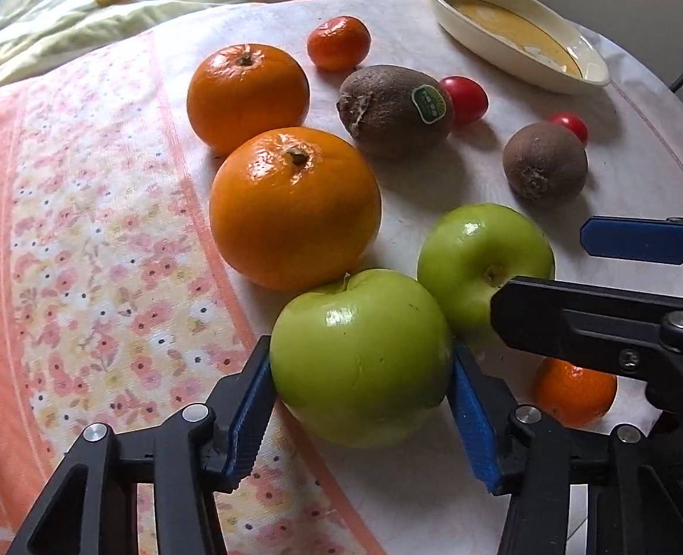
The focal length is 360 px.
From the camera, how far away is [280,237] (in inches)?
4.06

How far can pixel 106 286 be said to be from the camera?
127 millimetres

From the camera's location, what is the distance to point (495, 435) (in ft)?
0.226

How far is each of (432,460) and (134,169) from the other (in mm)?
185

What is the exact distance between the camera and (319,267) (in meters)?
0.111

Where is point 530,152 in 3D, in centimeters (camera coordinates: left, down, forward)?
(-9.4, -6.2, 15.3)

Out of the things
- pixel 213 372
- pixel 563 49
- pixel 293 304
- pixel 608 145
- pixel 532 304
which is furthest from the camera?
pixel 563 49

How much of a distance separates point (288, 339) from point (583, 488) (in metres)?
0.150

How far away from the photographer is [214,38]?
19.9 cm

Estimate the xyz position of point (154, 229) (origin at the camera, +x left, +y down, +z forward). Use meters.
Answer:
(0.082, -0.019, 0.140)

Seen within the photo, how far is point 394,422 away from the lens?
86 mm

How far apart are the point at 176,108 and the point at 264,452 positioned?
176 mm

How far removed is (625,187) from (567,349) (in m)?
0.236

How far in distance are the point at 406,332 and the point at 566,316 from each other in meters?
0.039

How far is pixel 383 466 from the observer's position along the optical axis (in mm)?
118

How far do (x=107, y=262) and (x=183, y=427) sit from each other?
0.318 feet

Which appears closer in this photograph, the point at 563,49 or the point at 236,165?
the point at 236,165

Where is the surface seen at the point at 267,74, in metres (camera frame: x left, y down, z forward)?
(0.032, -0.084, 0.130)

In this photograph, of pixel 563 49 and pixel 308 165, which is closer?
pixel 308 165

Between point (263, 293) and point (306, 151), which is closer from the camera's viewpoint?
point (306, 151)

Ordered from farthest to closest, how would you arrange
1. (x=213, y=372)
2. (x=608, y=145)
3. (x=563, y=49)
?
(x=563, y=49)
(x=608, y=145)
(x=213, y=372)

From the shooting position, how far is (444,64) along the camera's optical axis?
220mm

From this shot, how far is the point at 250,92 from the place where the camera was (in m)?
0.129
